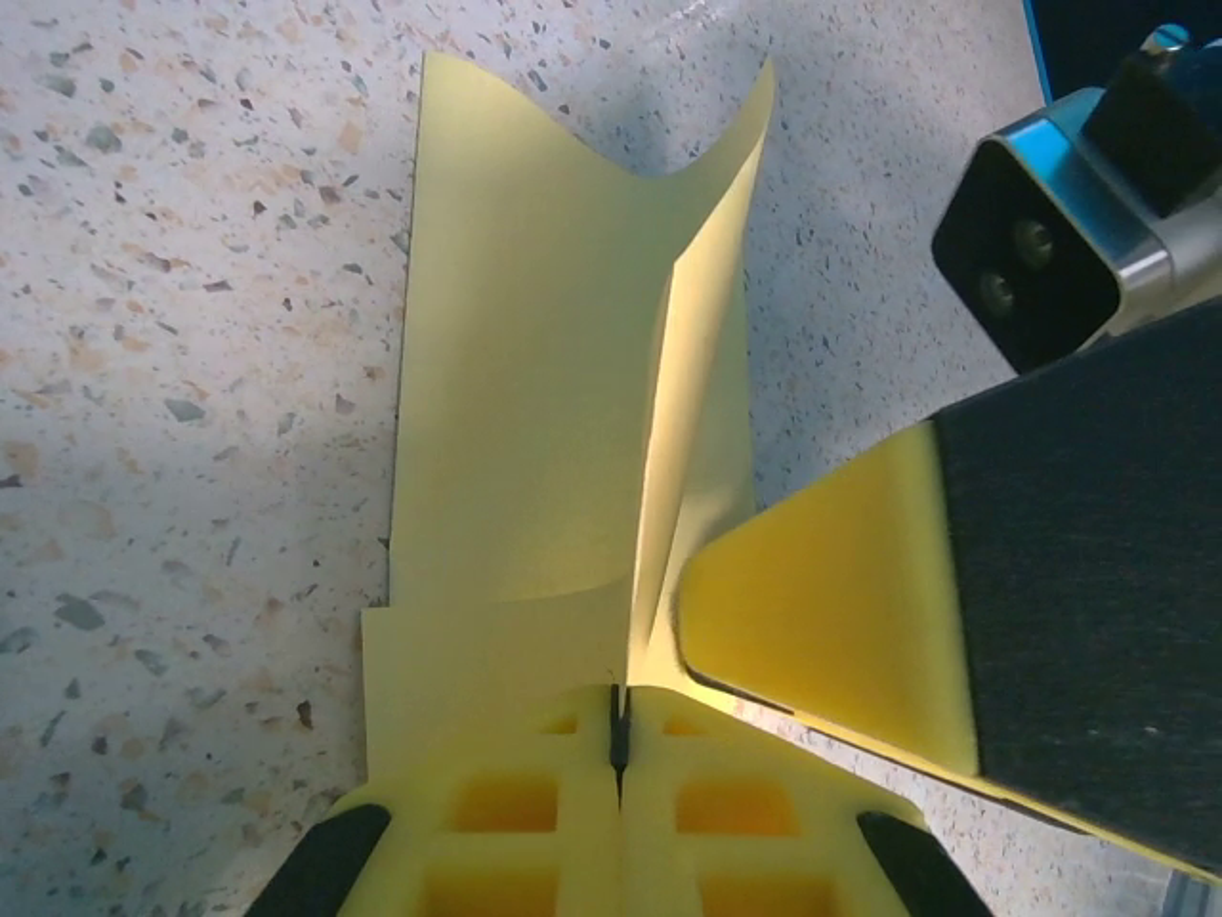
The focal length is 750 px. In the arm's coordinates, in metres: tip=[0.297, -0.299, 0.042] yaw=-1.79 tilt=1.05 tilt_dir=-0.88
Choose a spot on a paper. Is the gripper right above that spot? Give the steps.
Paper: pixel (575, 434)
Going straight down, the gripper lands at: (621, 730)
Offset right in the image ≈ 0.019 m, ignoring height (the point only appears left of the landing spot because of the viewpoint)
Offset up in the image ≈ 0.050 m
Image right, in the arm's axes = (cos(yaw), sin(yaw)) = (cos(-1.79), sin(-1.79)) = (-0.217, -0.976)
Image up, in the arm's axes = (-sin(yaw), cos(yaw)) = (0.976, -0.217)
Move = offset right · image right + offset up · image up = 0.019 · (-0.217, -0.976) + 0.050 · (0.976, -0.217) = (0.045, -0.029) m
New position = tip + move = (0.297, -0.299) + (0.045, -0.029) = (0.342, -0.328) m
Distance to move = √(0.045² + (-0.029)²) = 0.054 m
Lined up (within 0.02 m)? 0.054 ≥ 0.02, so no
